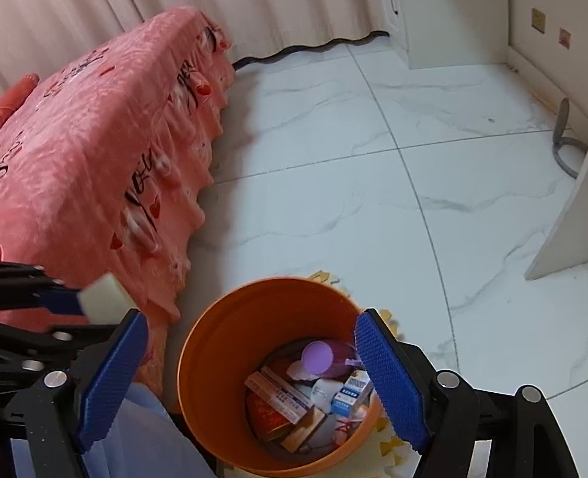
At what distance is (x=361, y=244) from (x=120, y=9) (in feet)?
5.121

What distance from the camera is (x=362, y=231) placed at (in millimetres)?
813

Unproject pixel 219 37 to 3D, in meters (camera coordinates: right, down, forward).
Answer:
(-0.288, -0.847, 1.145)

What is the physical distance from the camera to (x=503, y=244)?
0.685m

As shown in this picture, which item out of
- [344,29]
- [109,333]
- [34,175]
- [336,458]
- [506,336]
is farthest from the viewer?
[344,29]

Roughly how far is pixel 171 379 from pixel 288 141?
846 millimetres

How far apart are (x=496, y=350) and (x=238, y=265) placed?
0.667 metres

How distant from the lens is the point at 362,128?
105.2cm

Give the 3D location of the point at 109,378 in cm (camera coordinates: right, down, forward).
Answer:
(-5.0, 4.0, 7.4)

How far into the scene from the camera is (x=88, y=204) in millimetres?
456

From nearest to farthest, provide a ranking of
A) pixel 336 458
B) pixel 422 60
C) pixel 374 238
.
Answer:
pixel 336 458 → pixel 374 238 → pixel 422 60

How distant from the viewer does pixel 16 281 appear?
0.147 metres

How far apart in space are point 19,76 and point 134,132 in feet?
5.908

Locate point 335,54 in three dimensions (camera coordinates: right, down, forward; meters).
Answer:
(0.239, -0.929, 1.451)

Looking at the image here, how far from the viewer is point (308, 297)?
0.392 m

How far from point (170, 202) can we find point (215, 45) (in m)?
0.816

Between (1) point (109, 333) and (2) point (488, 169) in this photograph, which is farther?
(2) point (488, 169)

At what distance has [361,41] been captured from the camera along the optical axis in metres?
1.496

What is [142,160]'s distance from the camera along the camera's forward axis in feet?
2.040

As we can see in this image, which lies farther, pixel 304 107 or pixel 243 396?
pixel 304 107

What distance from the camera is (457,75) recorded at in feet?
3.728

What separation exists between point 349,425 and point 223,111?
131.8 cm

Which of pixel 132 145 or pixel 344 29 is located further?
pixel 344 29
